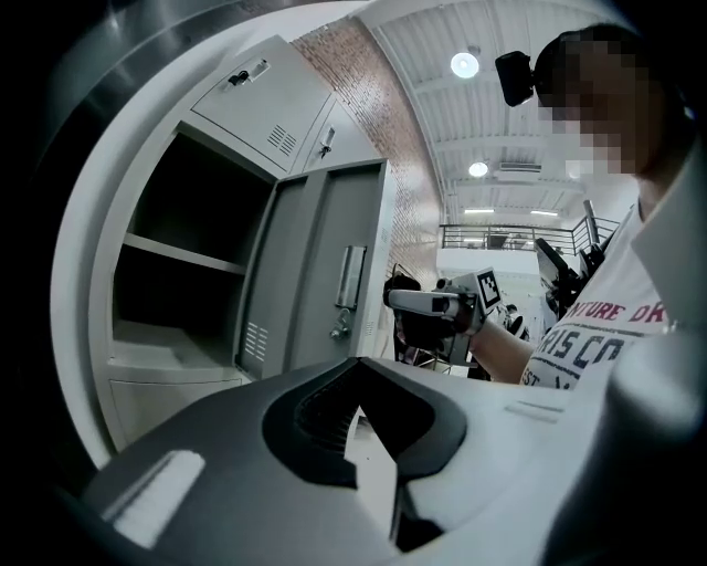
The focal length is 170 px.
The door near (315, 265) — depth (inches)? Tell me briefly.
10.0 inches or so.

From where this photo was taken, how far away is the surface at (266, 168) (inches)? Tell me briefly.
Around 11.9 inches.

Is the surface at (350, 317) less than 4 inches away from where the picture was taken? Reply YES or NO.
NO

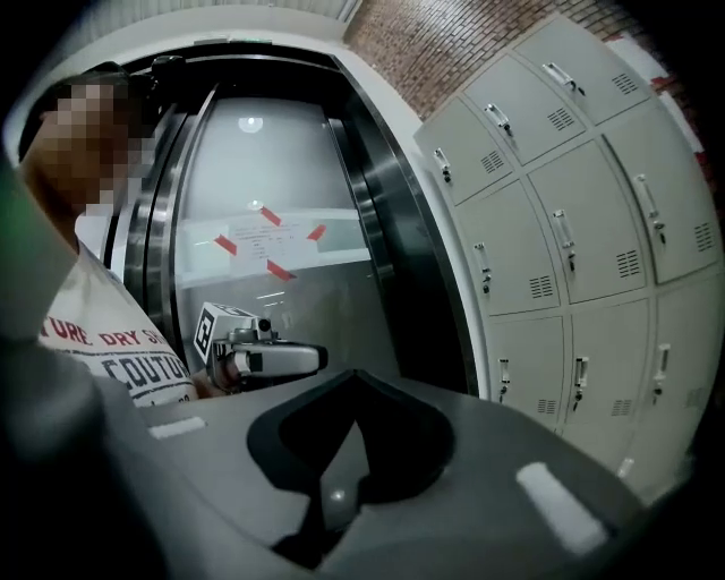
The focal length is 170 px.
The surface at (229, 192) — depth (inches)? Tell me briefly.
19.0 inches or so.

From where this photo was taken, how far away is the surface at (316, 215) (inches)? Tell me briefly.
Around 24.5 inches.

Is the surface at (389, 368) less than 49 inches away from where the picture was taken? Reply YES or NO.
YES

